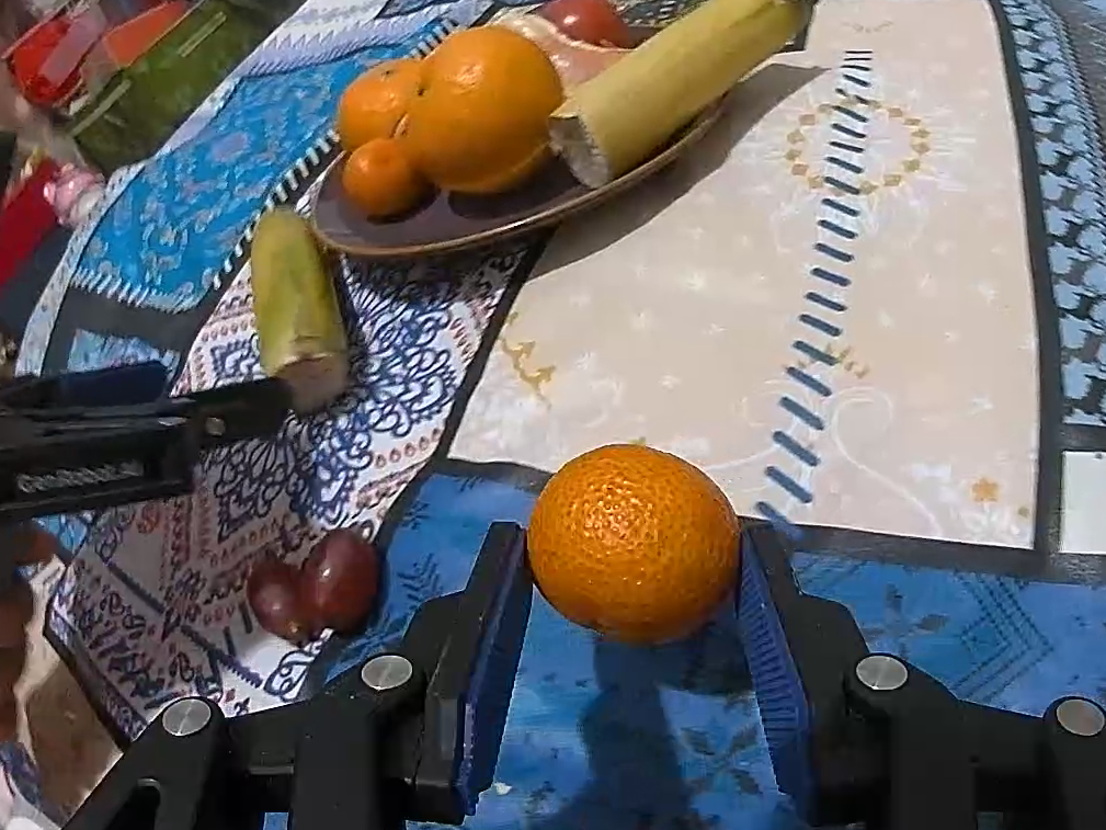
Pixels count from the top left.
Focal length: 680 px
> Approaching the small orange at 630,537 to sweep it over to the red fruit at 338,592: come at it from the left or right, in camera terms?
right
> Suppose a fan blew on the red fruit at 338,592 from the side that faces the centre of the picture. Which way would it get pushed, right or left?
left
